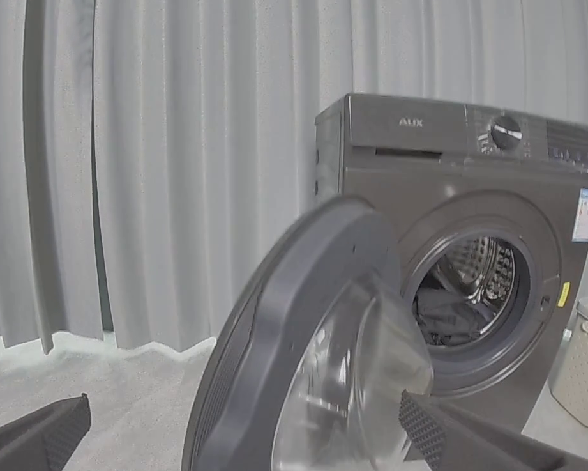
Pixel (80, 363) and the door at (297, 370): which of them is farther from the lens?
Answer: pixel (80, 363)
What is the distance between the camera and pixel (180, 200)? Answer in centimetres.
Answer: 103.3
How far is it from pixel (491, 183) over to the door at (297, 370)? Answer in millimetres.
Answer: 509
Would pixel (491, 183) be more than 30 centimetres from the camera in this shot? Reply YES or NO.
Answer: YES.
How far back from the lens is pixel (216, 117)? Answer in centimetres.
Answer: 97.9
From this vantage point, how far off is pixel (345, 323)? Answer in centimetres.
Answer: 32.9
